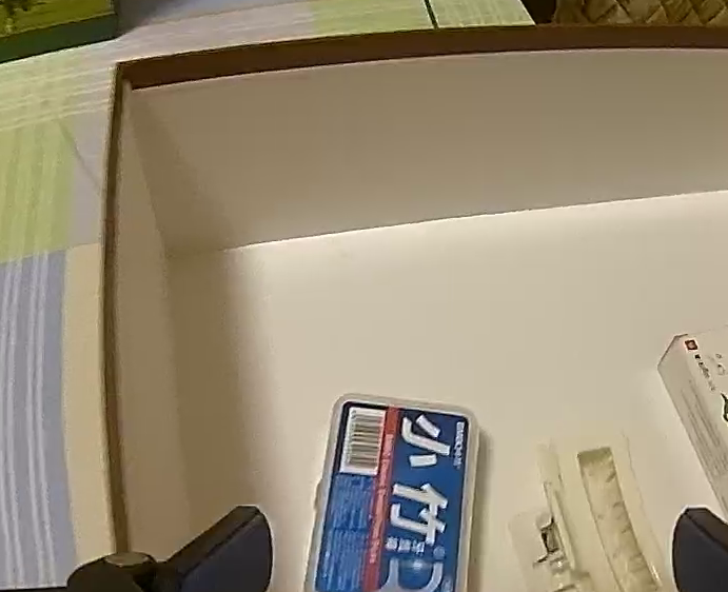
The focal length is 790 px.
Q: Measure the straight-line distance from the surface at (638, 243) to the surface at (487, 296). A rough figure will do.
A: approximately 9 cm
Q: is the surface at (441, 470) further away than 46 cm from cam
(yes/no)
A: no
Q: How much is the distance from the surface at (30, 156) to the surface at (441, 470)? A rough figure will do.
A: approximately 29 cm
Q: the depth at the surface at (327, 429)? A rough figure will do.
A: approximately 32 cm
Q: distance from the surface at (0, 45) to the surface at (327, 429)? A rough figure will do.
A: approximately 32 cm
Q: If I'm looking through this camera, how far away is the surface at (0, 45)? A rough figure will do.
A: approximately 44 cm
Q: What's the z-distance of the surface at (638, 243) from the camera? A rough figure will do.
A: approximately 38 cm
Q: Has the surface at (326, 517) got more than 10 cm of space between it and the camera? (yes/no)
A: yes
